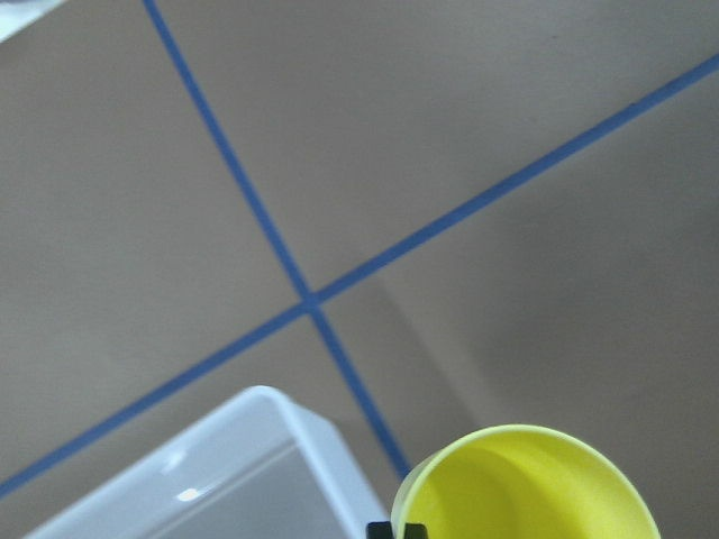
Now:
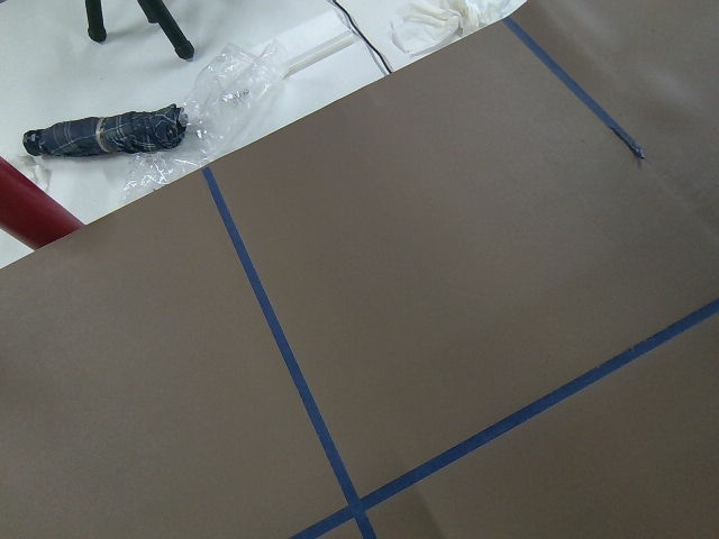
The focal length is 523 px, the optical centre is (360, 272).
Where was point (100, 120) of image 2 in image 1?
out of view
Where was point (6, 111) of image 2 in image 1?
out of view
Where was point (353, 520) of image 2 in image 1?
[305, 317]
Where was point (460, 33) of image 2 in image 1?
out of view
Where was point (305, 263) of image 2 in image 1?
[250, 52]
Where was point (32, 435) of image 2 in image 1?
out of view
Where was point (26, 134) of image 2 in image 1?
out of view
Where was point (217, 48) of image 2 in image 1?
out of view
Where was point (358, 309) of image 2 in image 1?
[312, 94]
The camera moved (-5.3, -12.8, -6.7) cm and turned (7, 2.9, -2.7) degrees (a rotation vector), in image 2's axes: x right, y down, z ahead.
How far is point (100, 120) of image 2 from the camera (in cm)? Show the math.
In image 1: out of view, so can't triangulate
Estimated depth ≈ 73.1 cm
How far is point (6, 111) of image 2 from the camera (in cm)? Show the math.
In image 1: out of view, so can't triangulate
Estimated depth ≈ 84.4 cm
